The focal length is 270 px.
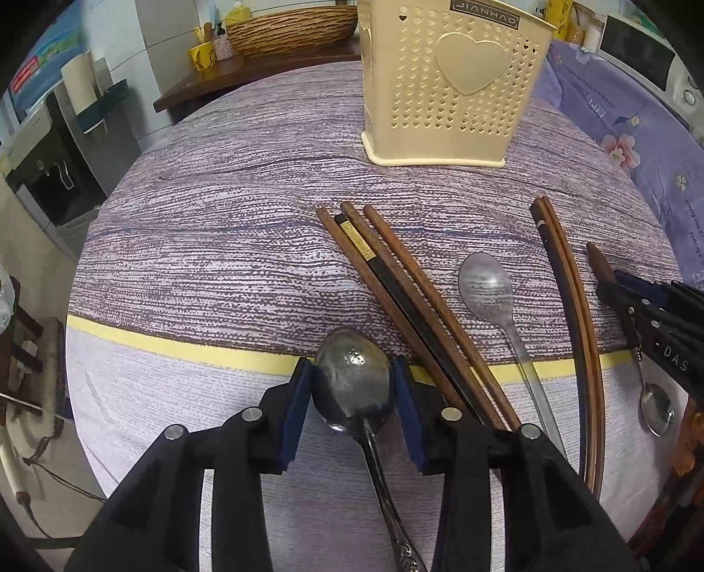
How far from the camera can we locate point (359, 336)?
117 mm

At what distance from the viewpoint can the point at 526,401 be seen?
0.114 m

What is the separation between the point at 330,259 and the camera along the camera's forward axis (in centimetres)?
15.6

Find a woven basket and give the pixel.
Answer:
(290, 26)

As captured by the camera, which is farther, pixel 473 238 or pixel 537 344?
pixel 473 238

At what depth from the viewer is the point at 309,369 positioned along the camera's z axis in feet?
0.356

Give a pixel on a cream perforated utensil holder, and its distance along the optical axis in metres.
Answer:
(453, 83), 0.135 metres

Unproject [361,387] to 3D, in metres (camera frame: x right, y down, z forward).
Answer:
(0.003, 0.035, 0.097)

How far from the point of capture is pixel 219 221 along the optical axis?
0.178 meters

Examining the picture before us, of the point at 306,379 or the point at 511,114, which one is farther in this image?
the point at 511,114

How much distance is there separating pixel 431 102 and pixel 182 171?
0.239m

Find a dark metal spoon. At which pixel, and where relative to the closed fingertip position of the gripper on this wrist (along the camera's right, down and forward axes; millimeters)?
[352,378], offset (0, -3, -31)

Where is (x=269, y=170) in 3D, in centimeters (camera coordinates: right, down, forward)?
(-7.1, -10.6, 20.3)

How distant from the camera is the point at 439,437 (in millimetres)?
65

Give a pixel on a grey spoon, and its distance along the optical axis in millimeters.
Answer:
[489, 281], 135 millimeters

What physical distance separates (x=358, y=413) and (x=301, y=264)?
9.5 centimetres

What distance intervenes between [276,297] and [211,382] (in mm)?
60

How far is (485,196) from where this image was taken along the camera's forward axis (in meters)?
0.184

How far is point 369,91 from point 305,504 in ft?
0.850

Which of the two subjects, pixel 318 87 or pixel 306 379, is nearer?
pixel 306 379

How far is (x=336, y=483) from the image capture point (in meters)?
0.101
